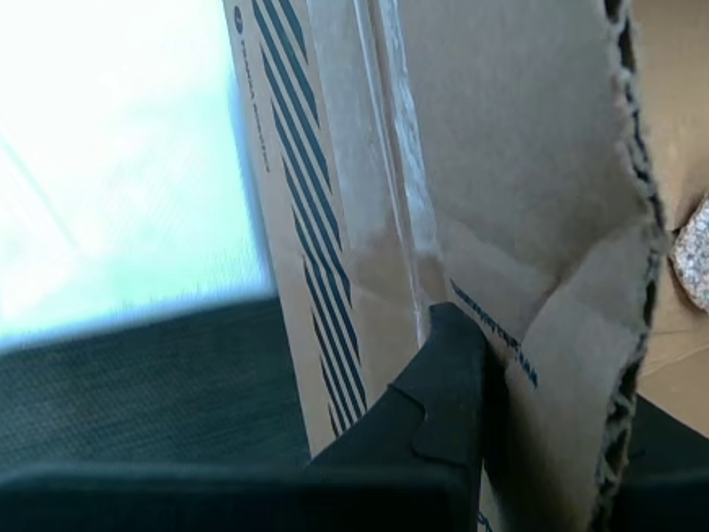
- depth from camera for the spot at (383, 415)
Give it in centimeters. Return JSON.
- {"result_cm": 6.7}
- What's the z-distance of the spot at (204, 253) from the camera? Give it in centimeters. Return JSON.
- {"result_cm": 28.1}
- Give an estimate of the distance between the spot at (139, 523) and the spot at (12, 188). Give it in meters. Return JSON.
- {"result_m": 0.254}
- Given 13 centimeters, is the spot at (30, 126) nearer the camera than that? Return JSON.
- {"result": false}
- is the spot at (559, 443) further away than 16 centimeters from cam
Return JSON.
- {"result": false}
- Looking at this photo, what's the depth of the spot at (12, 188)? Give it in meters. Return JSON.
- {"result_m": 0.257}
